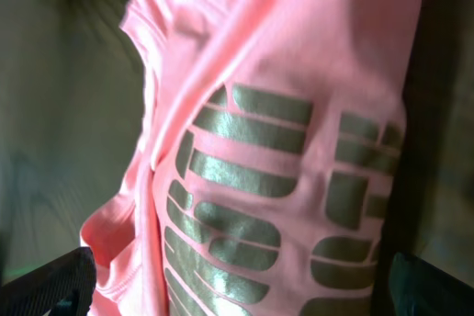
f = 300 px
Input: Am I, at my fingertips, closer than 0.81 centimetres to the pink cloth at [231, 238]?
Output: no
